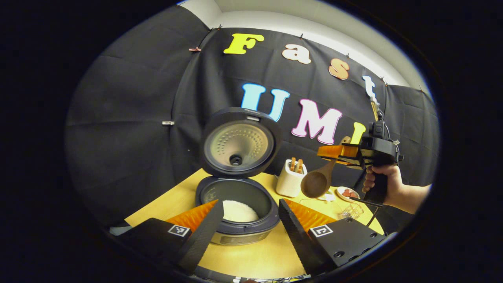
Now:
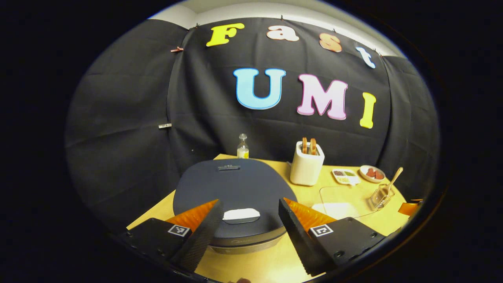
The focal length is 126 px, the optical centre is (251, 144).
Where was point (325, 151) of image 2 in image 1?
[309, 171]
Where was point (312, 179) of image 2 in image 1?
[295, 192]
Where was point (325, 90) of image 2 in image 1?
[320, 117]
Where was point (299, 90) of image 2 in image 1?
[297, 113]
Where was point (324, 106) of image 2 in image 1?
[316, 131]
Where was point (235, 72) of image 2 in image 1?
[244, 86]
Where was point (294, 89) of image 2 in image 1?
[293, 111]
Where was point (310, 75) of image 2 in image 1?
[310, 101]
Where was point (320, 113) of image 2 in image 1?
[311, 136]
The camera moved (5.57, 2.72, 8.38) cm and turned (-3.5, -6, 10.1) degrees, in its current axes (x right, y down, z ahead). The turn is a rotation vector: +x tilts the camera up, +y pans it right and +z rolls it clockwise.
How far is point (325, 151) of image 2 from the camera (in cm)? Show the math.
Match in image 1: (309, 171)
Lens distortion: too large to triangulate
Depth by eye ≈ 75.2 cm
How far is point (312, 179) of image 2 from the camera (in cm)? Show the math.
Match in image 1: (295, 192)
Lens distortion: too large to triangulate
Depth by eye ≈ 49.4 cm
